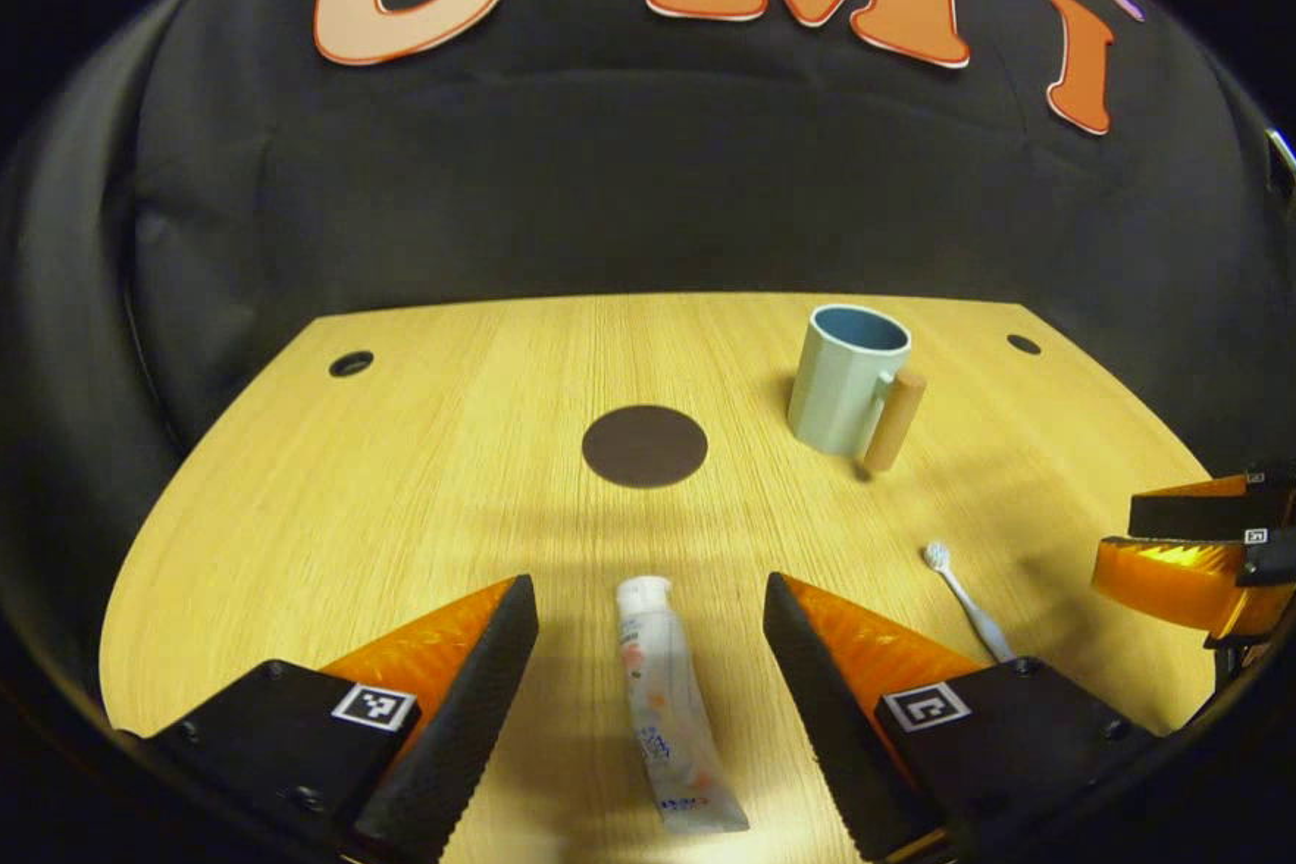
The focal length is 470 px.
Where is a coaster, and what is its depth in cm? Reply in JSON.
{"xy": [644, 445], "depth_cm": 32.7}
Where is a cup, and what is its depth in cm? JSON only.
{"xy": [848, 378], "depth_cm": 27.1}
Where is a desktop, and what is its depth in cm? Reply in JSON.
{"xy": [418, 506], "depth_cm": 28.0}
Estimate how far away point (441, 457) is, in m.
0.321
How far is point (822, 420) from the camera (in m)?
0.301
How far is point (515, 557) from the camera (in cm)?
24.8
